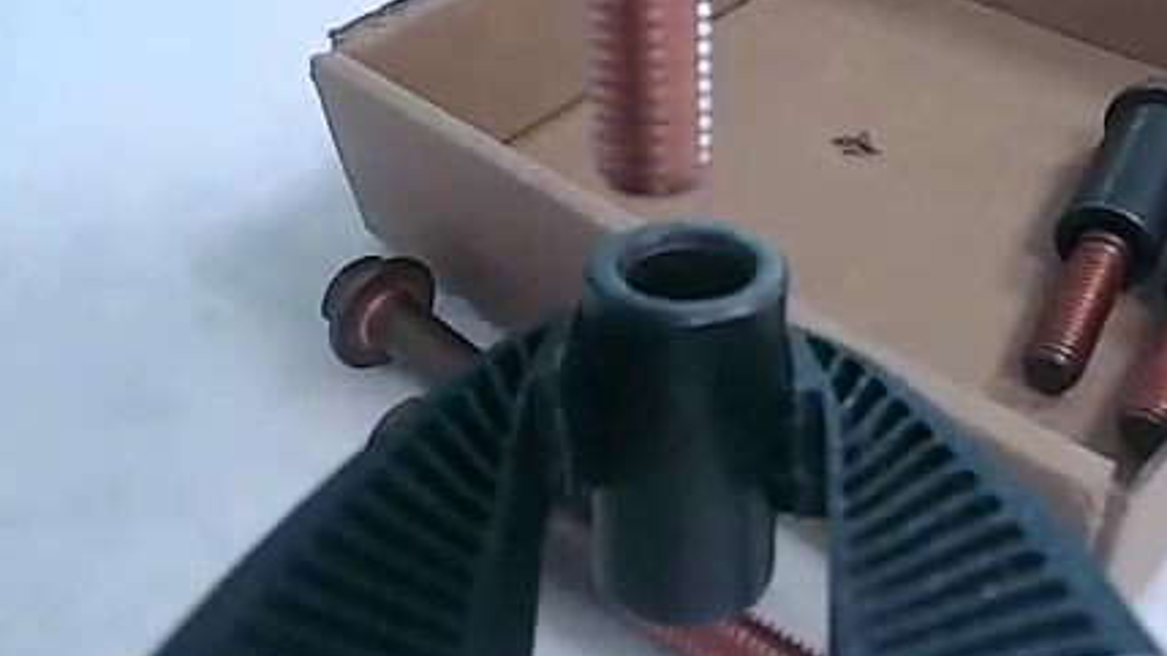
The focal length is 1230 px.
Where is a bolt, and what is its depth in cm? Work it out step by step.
Location: (1113, 224)
Edge pixels: (1063, 212), (1158, 259)
Size in pixels = √((1158 − 1063)² + (259 − 212)²) = 106 px
Actual size ≈ 1.9 cm
Depth = focal length × actual size ÷ size in pixels = 1230 × 1.9 ÷ 106 = 22.0 cm
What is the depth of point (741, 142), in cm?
29.3
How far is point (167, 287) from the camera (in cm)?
26.0
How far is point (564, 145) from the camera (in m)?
0.289
